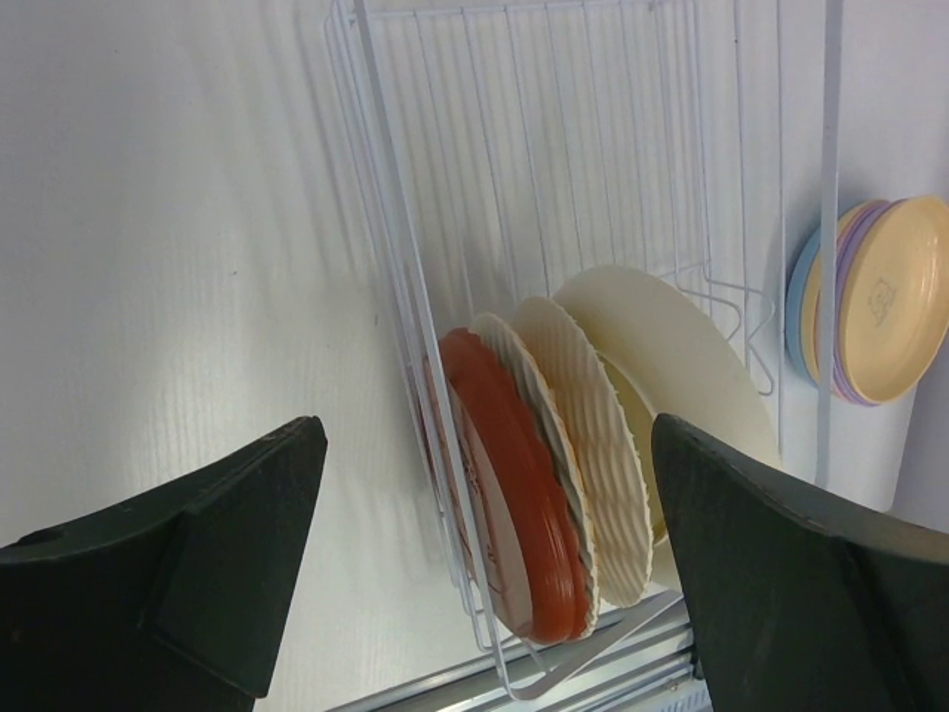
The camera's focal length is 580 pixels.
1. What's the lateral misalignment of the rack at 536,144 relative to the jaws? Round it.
3 centimeters to the right.
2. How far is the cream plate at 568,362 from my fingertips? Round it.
13 centimeters.
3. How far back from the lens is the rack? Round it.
39 centimeters.
